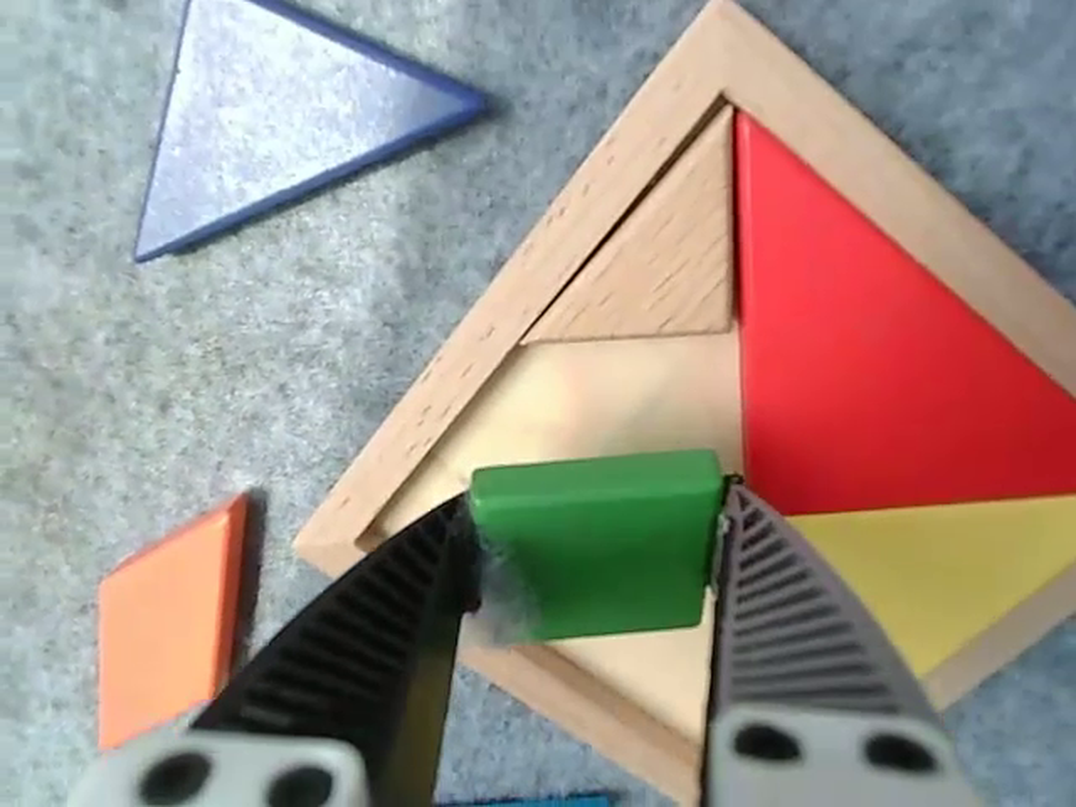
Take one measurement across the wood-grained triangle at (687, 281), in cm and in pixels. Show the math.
Real size ≈ 2.3 cm
Edge pixels: (621, 224), (731, 320)
Size in the image = √((731 - 621)² + (320 - 224)²) = 146 px
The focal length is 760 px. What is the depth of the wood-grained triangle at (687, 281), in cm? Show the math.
Depth = focal length × real size / size in the image = 760 × 2.3 / 146 = 12.0 cm
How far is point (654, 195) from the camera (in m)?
0.116
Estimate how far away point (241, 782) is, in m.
0.070
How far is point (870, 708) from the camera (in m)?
0.077
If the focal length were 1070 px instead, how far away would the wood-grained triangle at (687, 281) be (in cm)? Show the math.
Depth = focal length × real size / size in the image = 1070 × 2.3 / 146 = 16.9 cm
